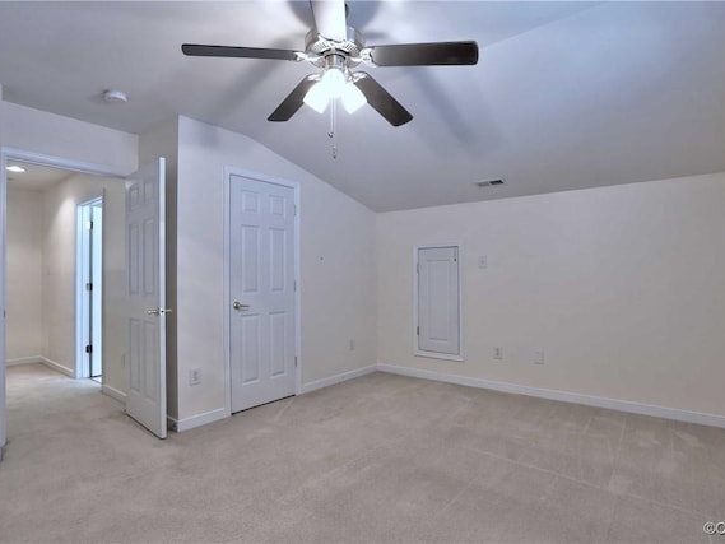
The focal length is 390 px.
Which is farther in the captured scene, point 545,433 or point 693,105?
point 545,433

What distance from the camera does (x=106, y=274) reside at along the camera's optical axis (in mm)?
3916

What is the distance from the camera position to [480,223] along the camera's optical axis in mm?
4102

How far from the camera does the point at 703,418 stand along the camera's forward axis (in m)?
2.96

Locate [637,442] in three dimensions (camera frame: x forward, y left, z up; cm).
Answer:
(266, -192, -119)

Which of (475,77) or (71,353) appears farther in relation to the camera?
(71,353)

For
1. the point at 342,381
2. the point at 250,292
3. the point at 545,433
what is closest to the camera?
the point at 545,433

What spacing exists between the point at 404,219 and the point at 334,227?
893 millimetres

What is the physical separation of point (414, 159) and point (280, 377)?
241cm

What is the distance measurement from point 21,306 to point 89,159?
3447 mm

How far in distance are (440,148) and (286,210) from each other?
1593 mm

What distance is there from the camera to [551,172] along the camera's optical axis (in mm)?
3317

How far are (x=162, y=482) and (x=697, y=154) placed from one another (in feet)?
13.6

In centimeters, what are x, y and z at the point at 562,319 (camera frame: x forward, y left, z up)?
(360, -189, -44)

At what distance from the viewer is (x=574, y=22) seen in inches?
78.5

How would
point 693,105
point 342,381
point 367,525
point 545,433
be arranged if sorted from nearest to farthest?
point 367,525, point 693,105, point 545,433, point 342,381

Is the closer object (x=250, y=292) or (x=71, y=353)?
(x=250, y=292)

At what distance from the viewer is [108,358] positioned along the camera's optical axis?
3.99m

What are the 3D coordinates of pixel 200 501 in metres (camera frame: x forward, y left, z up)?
(2.06, 0.84, -1.19)

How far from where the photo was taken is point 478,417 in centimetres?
322

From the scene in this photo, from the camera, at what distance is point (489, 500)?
202 cm

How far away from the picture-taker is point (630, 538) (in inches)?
67.3

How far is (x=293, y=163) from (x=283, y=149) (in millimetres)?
248
